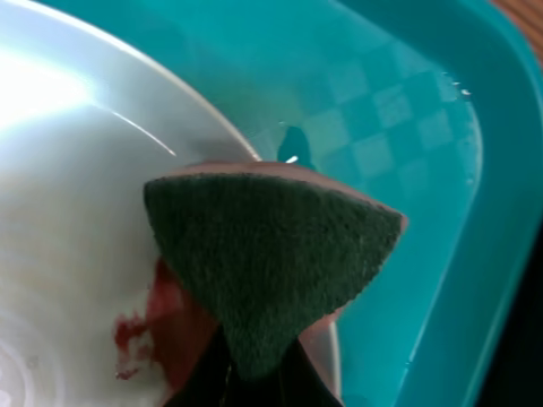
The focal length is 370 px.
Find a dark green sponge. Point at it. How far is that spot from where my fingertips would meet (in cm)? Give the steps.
Where the fingertips would meet: pixel (251, 337), depth ≈ 9.5 cm
Dark green sponge: pixel (276, 244), depth ≈ 7.0 cm
Ahead = object depth − fingertip depth = 7.0 − 9.5 = -2.5 cm
Right of the fingertips ≈ 0.5 cm
Down from the fingertips ≈ -2.7 cm
Total distance = √(ahead² + right² + down²) = √((-2.5)² + 0.5² + (-2.7)²) = 3.7 cm
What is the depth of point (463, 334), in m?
0.116
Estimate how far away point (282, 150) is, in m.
0.111
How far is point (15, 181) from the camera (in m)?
0.089
